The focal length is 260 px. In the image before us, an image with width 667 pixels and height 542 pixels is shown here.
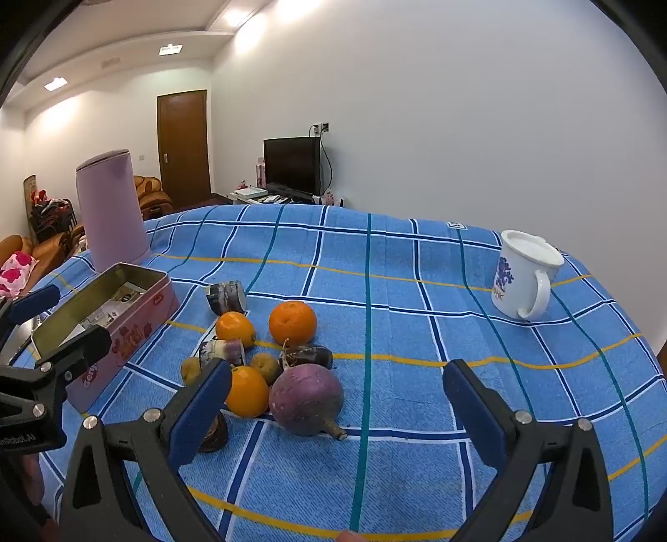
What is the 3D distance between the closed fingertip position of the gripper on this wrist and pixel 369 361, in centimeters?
10.7

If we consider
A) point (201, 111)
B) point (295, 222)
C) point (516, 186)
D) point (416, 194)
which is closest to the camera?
point (295, 222)

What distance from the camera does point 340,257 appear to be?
0.393 meters

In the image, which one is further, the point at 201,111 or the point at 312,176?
the point at 201,111

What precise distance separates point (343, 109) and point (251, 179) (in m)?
1.662

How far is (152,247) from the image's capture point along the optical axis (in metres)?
0.446

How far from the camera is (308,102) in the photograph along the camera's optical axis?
1.655 metres

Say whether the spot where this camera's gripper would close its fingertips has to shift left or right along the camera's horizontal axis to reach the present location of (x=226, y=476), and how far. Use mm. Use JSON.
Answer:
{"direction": "left", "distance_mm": 76}

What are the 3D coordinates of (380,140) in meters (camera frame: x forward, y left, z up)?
(1.376, -0.269, 0.903)

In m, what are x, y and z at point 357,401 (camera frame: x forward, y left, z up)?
(0.191, -0.016, -0.092)

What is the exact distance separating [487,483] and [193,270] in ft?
1.471

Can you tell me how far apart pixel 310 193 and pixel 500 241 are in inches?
64.87

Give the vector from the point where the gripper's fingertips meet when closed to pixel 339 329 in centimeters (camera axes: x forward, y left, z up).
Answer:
(13.6, -0.2, -0.7)

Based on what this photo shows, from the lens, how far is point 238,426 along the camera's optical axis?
16.3 centimetres

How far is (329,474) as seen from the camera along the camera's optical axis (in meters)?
0.137

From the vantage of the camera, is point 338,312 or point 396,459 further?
point 338,312

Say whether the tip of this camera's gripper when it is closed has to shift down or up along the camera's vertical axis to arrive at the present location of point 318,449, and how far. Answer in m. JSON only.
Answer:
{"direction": "down", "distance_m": 0.079}

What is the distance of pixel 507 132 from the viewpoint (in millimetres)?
826

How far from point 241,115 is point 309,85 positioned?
4.573ft

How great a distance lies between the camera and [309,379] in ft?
0.511

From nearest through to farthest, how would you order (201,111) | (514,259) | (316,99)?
1. (514,259)
2. (316,99)
3. (201,111)

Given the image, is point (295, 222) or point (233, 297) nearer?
point (233, 297)

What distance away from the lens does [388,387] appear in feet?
0.665

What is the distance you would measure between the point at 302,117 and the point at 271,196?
749 mm

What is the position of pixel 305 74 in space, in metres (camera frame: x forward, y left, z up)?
(1.550, 0.257, 1.743)

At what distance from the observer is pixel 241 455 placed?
14.3 centimetres

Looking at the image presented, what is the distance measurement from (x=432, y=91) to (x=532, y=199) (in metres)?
0.765
